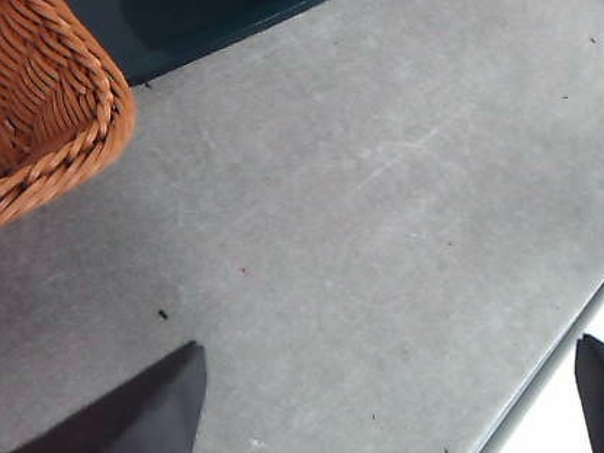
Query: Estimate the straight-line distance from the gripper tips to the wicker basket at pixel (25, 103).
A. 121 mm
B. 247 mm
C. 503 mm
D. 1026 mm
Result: B
